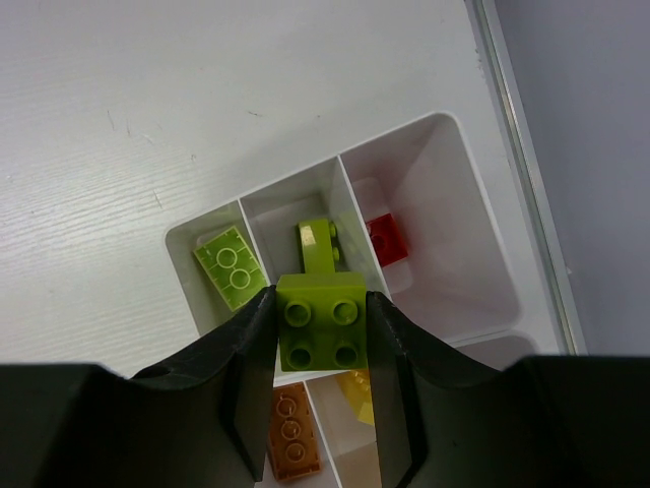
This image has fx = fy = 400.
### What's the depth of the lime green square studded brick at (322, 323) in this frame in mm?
around 137 mm

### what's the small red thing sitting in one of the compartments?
a red toy brick

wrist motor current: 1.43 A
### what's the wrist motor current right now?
the wrist motor current is 1.43 A.

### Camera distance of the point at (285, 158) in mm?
around 288 mm

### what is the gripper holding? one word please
brick

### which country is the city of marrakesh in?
morocco

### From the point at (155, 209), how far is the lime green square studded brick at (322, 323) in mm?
around 190 mm

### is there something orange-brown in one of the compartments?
yes, there is

